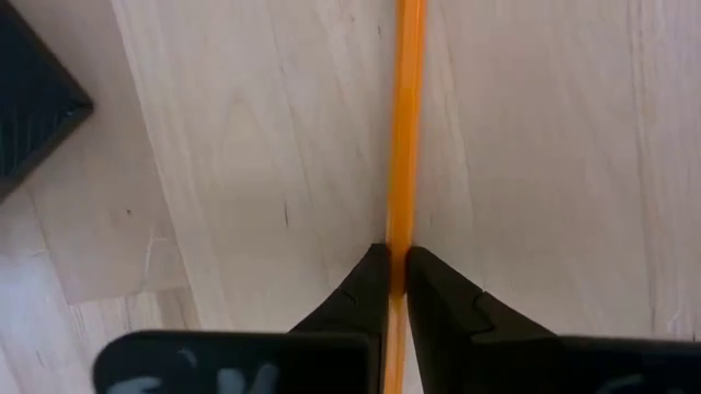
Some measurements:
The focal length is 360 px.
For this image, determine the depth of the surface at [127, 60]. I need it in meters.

Its depth is about 0.102 m.

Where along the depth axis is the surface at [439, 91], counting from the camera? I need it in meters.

That's 0.096 m.

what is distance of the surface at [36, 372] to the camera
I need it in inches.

It's roughly 4.8 in from the lens.

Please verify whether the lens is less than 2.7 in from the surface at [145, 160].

no

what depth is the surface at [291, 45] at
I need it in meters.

0.097 m.

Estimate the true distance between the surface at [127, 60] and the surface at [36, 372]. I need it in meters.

That's roughly 0.112 m.

